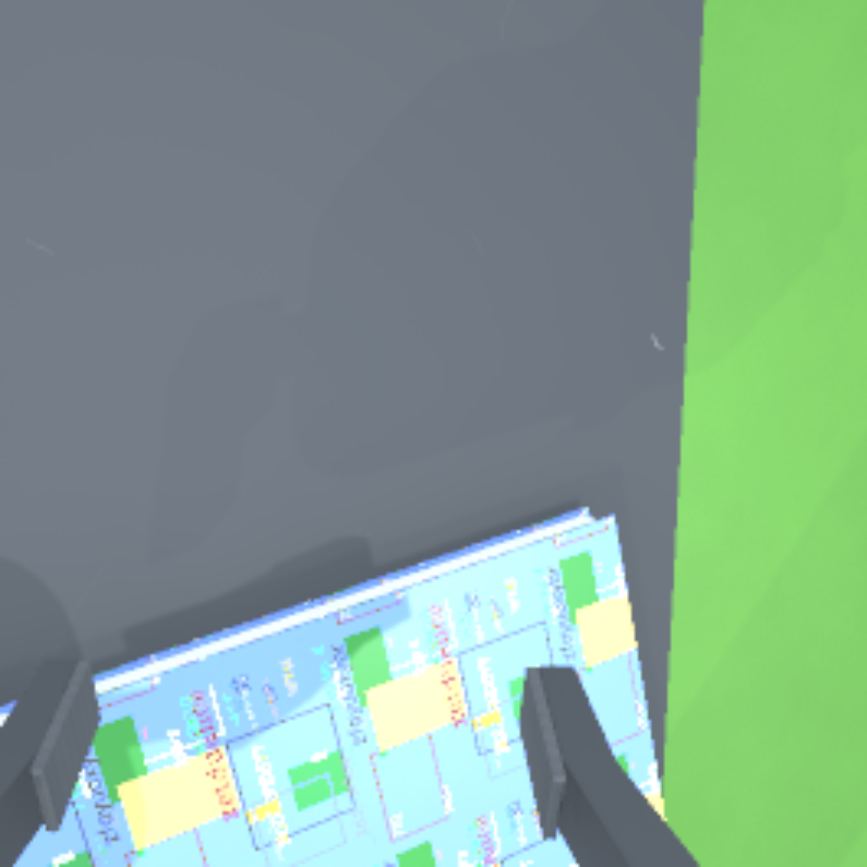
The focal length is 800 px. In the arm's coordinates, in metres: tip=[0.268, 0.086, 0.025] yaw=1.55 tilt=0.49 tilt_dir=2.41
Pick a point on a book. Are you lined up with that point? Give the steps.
Book: pixel (240, 845)
Going straight down, the gripper lands at: (260, 616)
Error right in the image: about -0.008 m
Error up in the image: about -0.046 m
Image right, in the arm's axes = (cos(yaw), sin(yaw)) = (cos(1.55), sin(1.55)) = (0.021, 1.000)
Image up, in the arm's axes = (-sin(yaw), cos(yaw)) = (-1.000, 0.021)
Move = error right * image right + error up * image up = -0.008 * (0.021, 1.000) + (-0.046) * (-1.000, 0.021) = (0.046, -0.009) m
New position = tip + move = (0.268, 0.086) + (0.046, -0.009) = (0.314, 0.077) m
Length of the move = sqrt(0.046^2 + (-0.009)^2) = 0.047 m
Lined up (within 0.02 m)? 0.047 >= 0.02, so no
